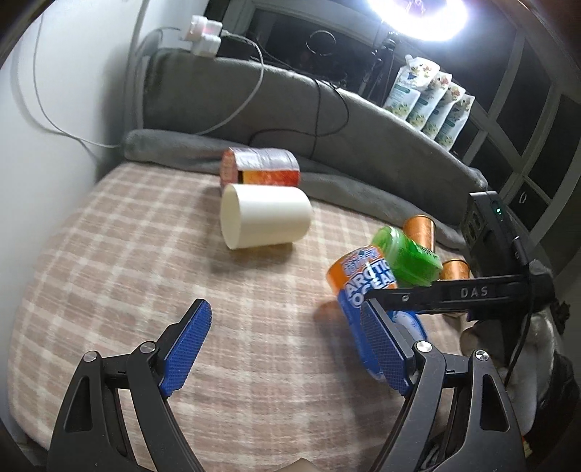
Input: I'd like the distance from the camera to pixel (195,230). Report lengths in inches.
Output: ~10.3 in.
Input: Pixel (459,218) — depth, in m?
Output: ~0.489 m.
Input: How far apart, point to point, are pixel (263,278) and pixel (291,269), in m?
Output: ~0.041 m.
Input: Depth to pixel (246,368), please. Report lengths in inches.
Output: ~6.7 in.
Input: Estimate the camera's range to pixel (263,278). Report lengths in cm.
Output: ~24.7 cm.
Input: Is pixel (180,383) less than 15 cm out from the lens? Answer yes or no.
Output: Yes.
